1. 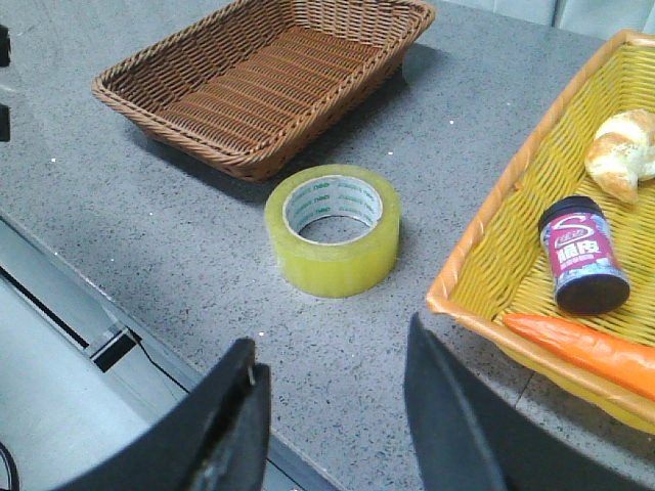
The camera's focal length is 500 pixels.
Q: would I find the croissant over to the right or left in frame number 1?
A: right
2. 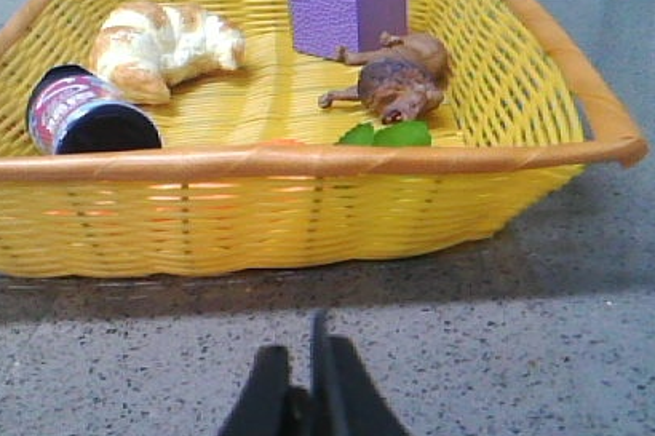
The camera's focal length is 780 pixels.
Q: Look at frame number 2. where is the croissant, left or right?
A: left
